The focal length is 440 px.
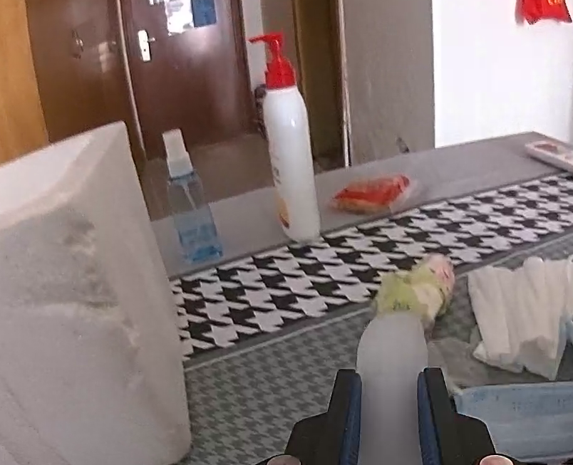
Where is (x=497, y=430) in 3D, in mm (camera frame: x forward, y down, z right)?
(177, 95, 98)

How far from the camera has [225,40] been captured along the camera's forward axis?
3486 millimetres

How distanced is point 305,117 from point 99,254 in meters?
0.249

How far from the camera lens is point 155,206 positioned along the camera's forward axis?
8.804 feet

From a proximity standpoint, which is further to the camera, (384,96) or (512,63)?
(384,96)

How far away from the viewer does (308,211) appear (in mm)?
407

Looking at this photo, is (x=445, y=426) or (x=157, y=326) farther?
(x=157, y=326)

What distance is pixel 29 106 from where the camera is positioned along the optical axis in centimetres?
114.4

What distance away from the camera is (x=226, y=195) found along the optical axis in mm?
2637

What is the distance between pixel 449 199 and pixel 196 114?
3.514 m

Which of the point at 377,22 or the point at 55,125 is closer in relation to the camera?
the point at 55,125

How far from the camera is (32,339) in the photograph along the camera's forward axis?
6.58 inches

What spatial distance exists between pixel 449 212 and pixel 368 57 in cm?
155.0

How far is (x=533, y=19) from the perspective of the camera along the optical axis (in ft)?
4.090

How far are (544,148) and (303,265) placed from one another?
39.5 centimetres

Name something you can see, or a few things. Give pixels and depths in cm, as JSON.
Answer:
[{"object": "red packet", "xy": [374, 194], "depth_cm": 44.5}, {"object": "big white foam block", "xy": [21, 329], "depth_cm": 16.4}, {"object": "blue face mask", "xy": [548, 406], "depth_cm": 17.0}, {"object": "pump bottle", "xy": [289, 157], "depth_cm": 38.2}, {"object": "white folded mask", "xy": [527, 321], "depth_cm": 23.7}, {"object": "small flowered roll", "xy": [417, 288], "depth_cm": 27.1}]

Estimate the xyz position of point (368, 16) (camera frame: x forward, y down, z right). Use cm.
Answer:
(167.2, -91.5, 29.8)

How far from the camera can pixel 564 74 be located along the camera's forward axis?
1.446 metres
